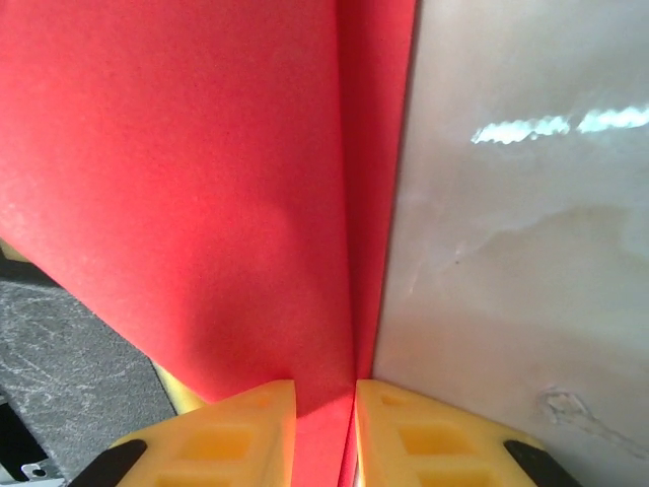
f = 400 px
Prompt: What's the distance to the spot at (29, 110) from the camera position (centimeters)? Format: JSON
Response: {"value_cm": 6.2}

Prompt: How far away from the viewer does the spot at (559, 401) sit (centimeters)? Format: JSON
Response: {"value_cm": 5.7}

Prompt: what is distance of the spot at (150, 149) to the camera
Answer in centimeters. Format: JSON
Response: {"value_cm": 6.8}

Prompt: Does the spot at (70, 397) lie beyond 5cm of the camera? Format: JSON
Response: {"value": true}

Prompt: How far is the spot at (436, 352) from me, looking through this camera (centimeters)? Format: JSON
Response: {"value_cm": 7.3}

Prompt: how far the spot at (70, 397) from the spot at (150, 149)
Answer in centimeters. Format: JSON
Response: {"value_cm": 9.0}

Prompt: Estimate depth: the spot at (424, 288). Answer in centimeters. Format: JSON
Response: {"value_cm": 7.1}

